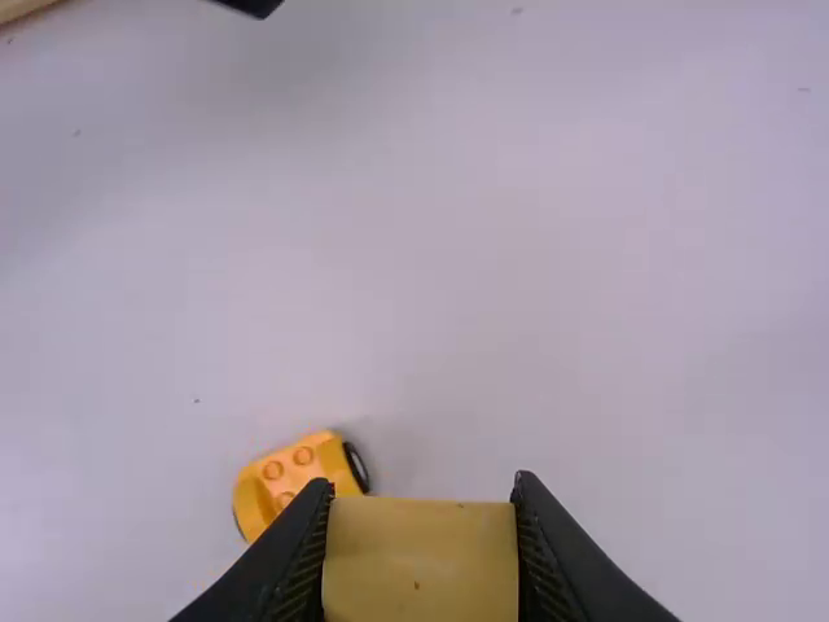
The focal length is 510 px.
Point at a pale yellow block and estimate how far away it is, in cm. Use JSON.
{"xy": [407, 560], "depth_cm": 8.2}
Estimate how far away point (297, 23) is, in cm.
29.9
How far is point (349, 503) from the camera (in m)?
0.087
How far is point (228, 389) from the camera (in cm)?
26.5
